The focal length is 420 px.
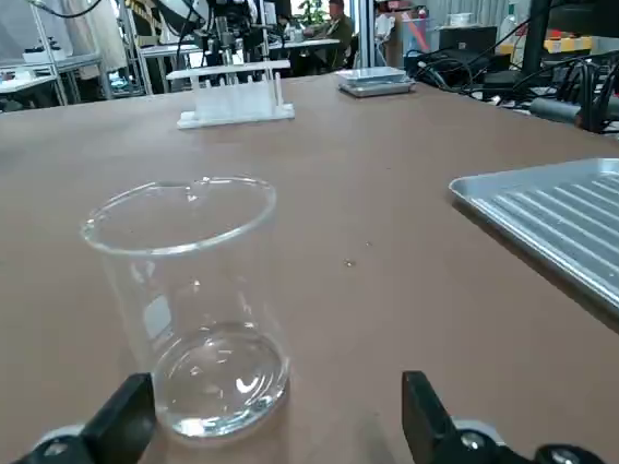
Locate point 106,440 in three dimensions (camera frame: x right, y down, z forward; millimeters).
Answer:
(-52, 53, 107)

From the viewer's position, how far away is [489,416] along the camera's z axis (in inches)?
7.36

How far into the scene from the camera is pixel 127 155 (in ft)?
2.133

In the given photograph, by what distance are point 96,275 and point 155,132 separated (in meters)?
0.521

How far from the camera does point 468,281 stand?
0.916 ft

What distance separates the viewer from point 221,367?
216 mm

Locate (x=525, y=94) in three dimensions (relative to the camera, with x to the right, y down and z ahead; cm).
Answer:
(43.1, -27.4, 83.8)

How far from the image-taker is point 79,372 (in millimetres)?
230

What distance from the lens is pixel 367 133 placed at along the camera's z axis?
0.647 m

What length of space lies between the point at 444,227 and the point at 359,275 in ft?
0.328

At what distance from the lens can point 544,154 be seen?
49.5 cm

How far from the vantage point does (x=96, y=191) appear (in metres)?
0.508

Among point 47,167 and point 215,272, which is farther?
point 47,167

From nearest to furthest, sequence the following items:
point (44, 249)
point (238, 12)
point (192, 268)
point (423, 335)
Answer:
point (192, 268), point (423, 335), point (44, 249), point (238, 12)

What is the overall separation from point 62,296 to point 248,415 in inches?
7.38

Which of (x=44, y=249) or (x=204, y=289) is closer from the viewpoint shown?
(x=204, y=289)

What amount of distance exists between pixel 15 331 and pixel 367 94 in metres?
0.819

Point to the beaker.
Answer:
[200, 311]
